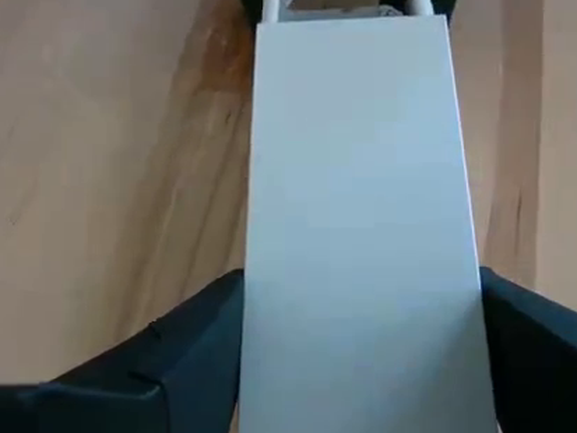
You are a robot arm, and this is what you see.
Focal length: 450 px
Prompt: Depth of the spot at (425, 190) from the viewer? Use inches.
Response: ~3.7 inches.

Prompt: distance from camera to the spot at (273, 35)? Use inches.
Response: ~4.4 inches.

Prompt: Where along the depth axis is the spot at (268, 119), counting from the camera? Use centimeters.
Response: ~10.4 centimeters.

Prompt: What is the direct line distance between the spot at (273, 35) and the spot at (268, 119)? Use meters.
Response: ~0.023 meters.

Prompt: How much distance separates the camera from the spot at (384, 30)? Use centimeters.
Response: ~10.7 centimeters.

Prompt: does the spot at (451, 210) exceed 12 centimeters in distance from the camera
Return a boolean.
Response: False

